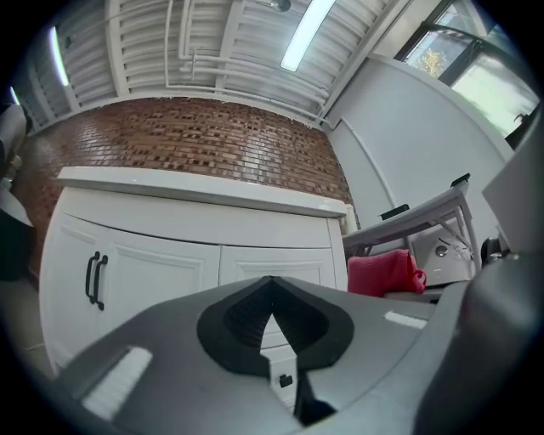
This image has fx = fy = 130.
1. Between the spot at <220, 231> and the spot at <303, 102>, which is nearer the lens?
The spot at <220, 231>.
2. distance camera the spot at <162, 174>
Approx. 8.7 inches.
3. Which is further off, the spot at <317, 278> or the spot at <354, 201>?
The spot at <354, 201>.
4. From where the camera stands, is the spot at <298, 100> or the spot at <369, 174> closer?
The spot at <369, 174>.
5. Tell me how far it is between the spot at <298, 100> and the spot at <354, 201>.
Approx. 66.7 inches.
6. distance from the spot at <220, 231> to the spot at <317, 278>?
Approx. 10.2 inches.
